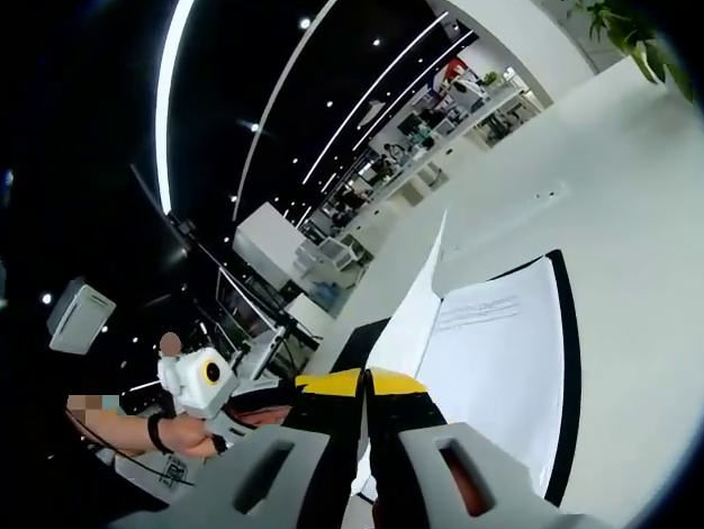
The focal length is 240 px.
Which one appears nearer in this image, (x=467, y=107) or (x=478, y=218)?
(x=478, y=218)

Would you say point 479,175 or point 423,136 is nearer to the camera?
point 479,175

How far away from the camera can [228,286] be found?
63.4cm

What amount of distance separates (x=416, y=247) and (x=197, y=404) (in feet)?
2.065

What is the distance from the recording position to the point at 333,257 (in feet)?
11.853

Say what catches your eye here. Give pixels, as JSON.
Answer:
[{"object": "sheet", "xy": [413, 313]}]

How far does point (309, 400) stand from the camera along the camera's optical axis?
7.6cm

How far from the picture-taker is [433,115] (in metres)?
4.054

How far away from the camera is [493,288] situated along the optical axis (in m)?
0.268

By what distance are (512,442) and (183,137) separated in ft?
10.839

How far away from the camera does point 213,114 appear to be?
82.22 inches

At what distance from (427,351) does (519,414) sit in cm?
16.4

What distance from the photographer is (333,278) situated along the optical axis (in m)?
4.016

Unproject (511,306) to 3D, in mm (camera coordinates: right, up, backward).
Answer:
(180, -48, -223)

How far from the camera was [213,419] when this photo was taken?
0.187m

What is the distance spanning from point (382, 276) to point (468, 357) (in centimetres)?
50.1

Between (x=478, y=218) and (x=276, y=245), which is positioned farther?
(x=276, y=245)

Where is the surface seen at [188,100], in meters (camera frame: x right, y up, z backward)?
(-1.804, 1.783, -1.648)
